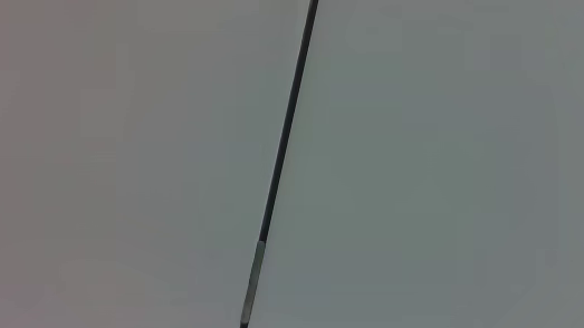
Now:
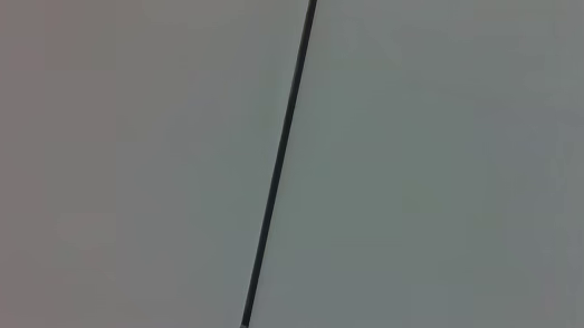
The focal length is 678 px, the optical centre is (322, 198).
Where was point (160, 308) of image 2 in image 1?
[178, 222]
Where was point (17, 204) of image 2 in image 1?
[36, 116]
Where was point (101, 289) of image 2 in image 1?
[120, 202]
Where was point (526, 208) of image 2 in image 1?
[548, 126]
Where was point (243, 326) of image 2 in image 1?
[261, 241]
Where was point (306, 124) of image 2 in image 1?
[326, 38]
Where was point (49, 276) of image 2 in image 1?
[69, 187]
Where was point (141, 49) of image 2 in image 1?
out of view
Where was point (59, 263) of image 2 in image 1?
[79, 175]
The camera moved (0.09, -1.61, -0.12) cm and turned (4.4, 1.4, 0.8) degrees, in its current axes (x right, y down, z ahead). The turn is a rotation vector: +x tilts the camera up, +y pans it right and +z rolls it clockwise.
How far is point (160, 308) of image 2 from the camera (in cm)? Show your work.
Match in image 1: (178, 222)
Lens distortion: small
With the camera's turn undone = (178, 222) rotated by (-4.4, -1.4, -0.8) degrees = (160, 277)
Parallax in y = 277 - 308 = -31 px
Pixels from centre = 277 - 198 = 79 px
Depth = (focal length * move down - pixels from centre * move ahead) / parallax = (678 * (-1.61) - 79 * (-0.12)) / (-31) = (-1091.58 - (-9.48)) / (-31) = -1082.1 / (-31) = 34.9 cm
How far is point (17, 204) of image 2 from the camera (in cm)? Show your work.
Match in image 1: (36, 116)
Lens distortion: small
With the camera's turn undone = (36, 116) rotated by (-4.4, -1.4, -0.8) degrees = (17, 172)
Parallax in y = 172 - 204 = -32 px
Pixels from centre = 172 - 198 = -26 px
Depth = (focal length * move down - pixels from centre * move ahead) / parallax = (678 * (-1.61) - (-26) * (-0.12)) / (-32) = (-1091.58 - 3.12) / (-32) = -1094.7 / (-32) = 34.2 cm
